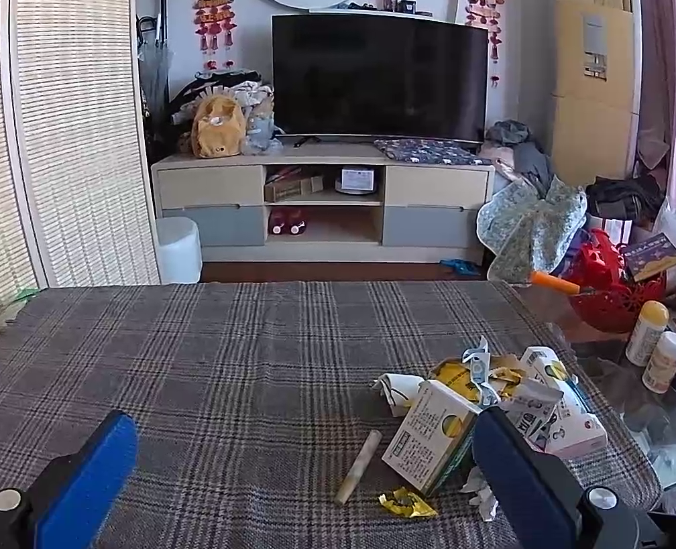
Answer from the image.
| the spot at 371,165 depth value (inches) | 67.7 |
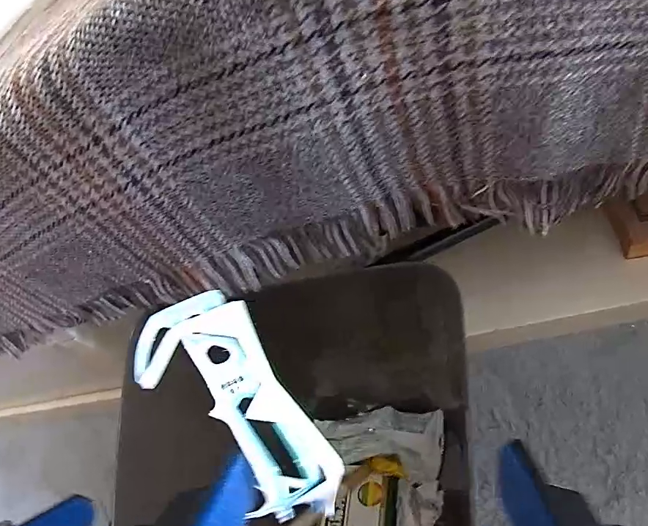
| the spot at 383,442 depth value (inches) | 6.8 |
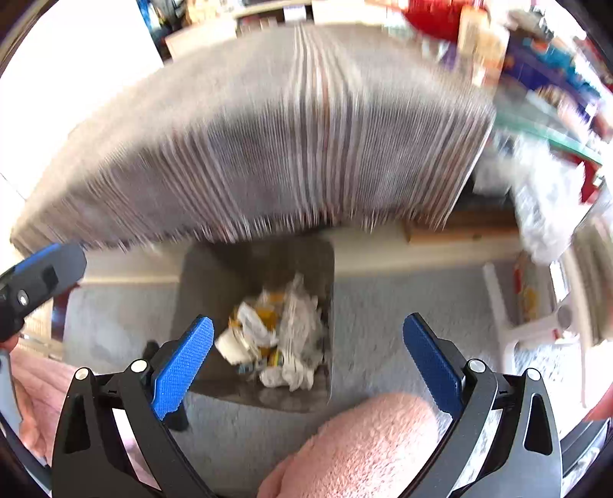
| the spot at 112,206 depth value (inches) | 8.2 |
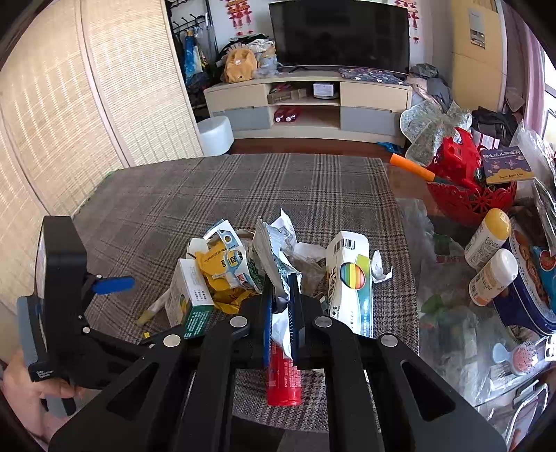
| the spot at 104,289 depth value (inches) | 6.7 |
